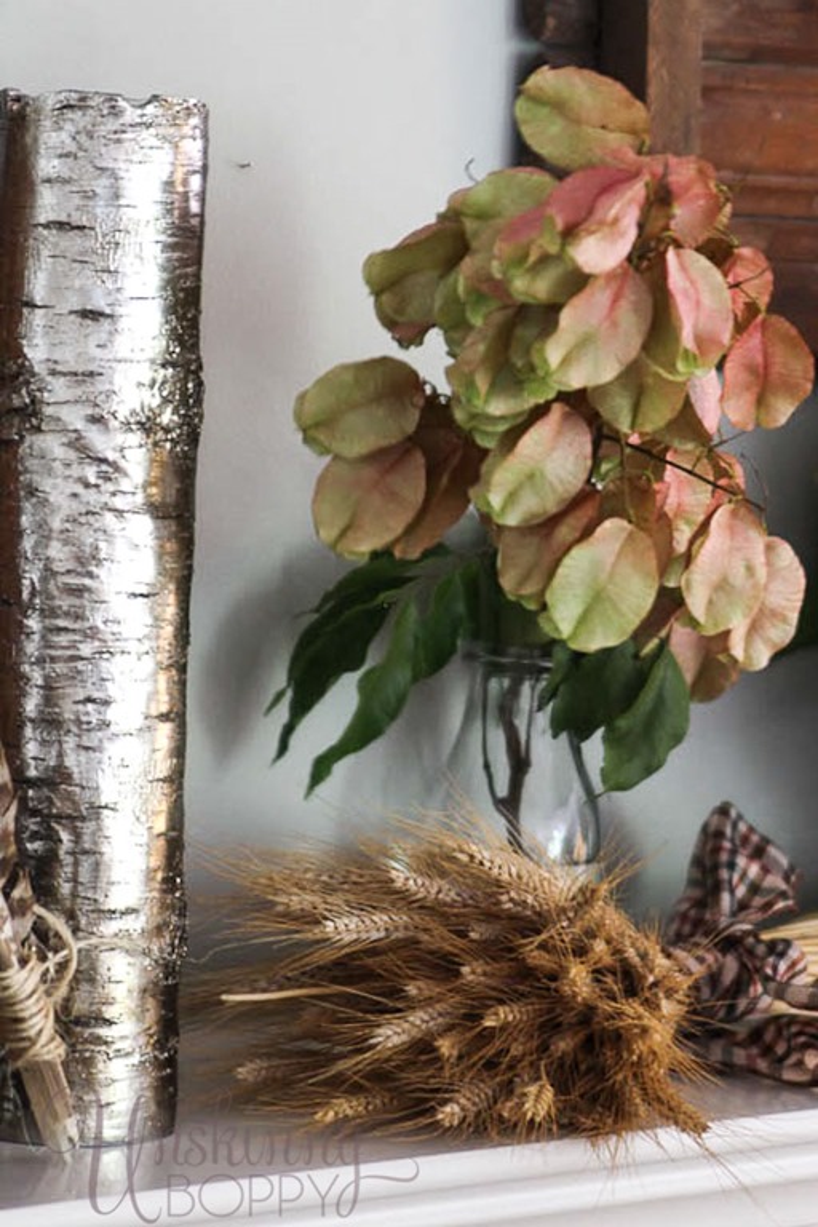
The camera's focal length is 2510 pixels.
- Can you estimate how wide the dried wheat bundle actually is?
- 0.15 m
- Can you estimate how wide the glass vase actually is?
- 0.08 m
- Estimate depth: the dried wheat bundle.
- 1.28 m
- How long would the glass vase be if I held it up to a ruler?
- 0.14 m
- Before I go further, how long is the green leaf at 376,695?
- 0.12 m
